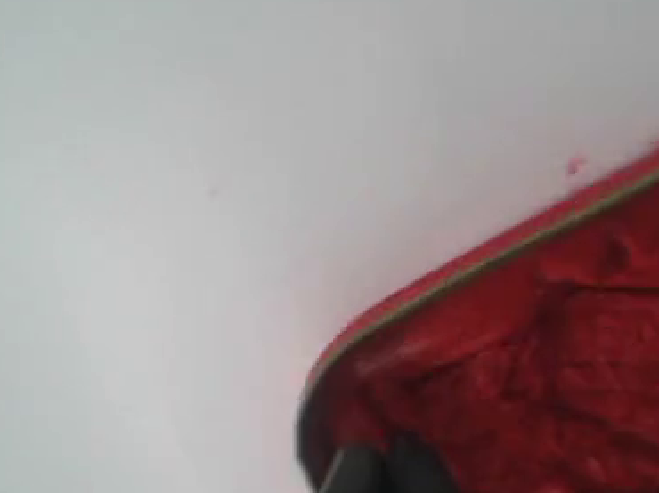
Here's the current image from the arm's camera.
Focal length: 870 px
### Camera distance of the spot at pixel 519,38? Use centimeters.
Approx. 16.4cm.

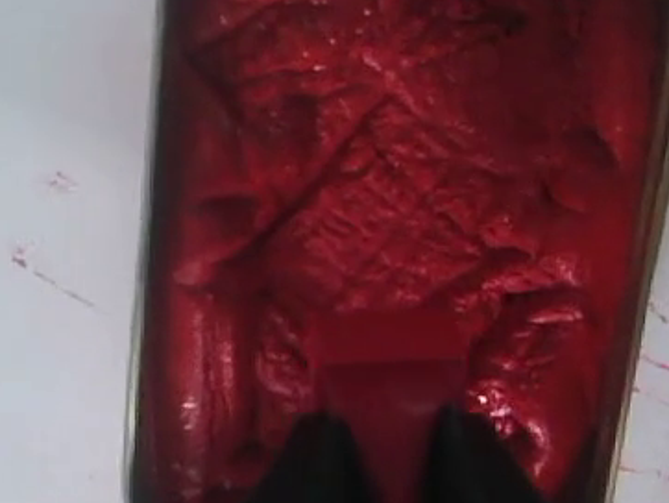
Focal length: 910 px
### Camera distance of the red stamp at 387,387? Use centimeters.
Approx. 11.7cm.

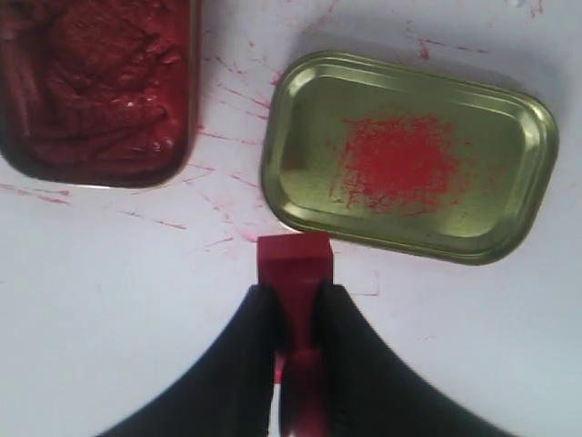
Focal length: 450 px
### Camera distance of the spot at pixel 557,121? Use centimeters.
Approx. 21.7cm.

